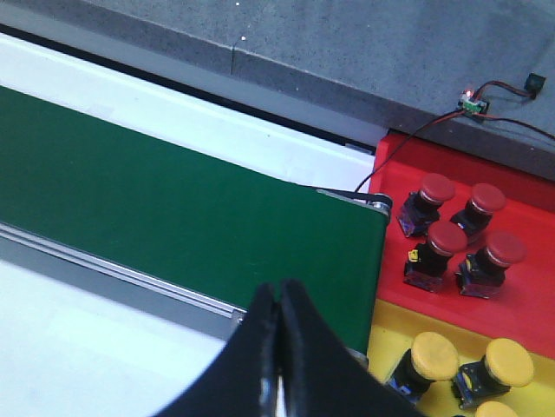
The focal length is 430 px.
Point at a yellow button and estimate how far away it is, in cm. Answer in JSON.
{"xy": [434, 355], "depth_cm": 33.4}
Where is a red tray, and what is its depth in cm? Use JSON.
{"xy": [519, 314], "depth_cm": 45.8}
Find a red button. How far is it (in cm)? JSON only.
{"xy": [438, 188], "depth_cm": 45.5}
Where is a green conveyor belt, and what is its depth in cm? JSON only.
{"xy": [166, 210], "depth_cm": 39.3}
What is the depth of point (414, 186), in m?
0.564
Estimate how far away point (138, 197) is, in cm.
39.7
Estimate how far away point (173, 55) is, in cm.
56.7
